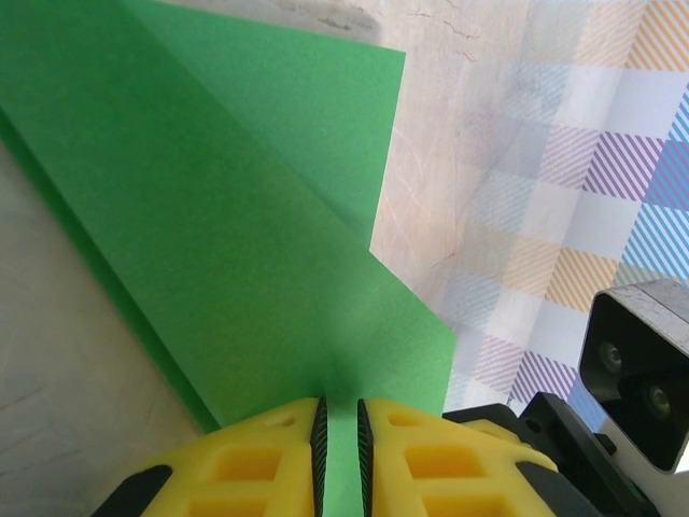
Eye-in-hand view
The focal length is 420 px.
whether the surface at (x=540, y=175) is farther from the viewer than the surface at (x=603, y=67)
Answer yes or no. Answer: no
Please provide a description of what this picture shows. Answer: A gripper with two fingers is positioned at a folded green sheet lying on a pale surface, with a checked, multicoloured cloth or covering to the right and a dark-faced device with lenses at the lower right.
Looking at this photo, what's the depth of the point at (x=238, y=215)? Answer: Close to 7.4cm.
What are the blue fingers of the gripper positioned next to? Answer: The gripper's fingers are in fact yellow with black inner pads, and they are positioned at the folded green sheet.
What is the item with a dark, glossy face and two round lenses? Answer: It appears to be a camera or similar sensor device.
